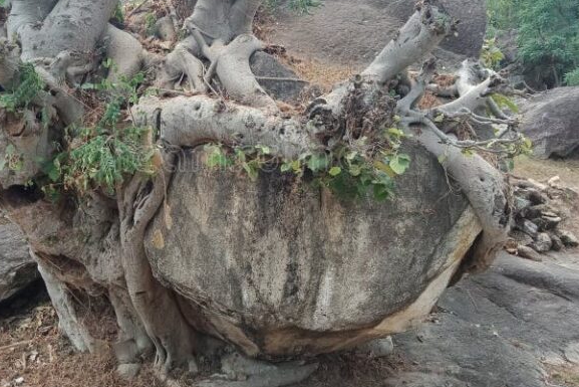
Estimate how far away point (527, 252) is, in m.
6.793
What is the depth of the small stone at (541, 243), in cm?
715.6
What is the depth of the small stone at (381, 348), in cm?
483.6
